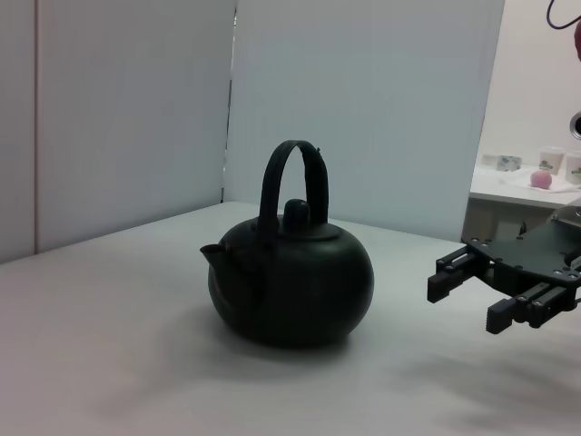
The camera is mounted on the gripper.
If you stretched a string from pixel (192, 406) straight to the white counter at (516, 192), how long would it be (centimetres)? Answer: Roughly 155.5 centimetres in a straight line.
If you stretched a string from pixel (405, 53) straight to pixel (386, 126), how long would it be (centimetres)? Answer: Roughly 10.7 centimetres.
Measure pixel (341, 74) to pixel (420, 30), straight line. [centimetres] Answer: I'd say 12.7 centimetres.
Not the pixel distance, the real one: how far is pixel (142, 193) from pixel (550, 116) (centimetres)? Answer: About 181.0 centimetres apart.
Depth estimate for the white counter at (516, 192), please. [centimetres] Answer: Looks like 168.2 centimetres.
Between pixel (192, 406) and pixel (386, 126), which is nearer the lens? Answer: Looks like pixel (192, 406).
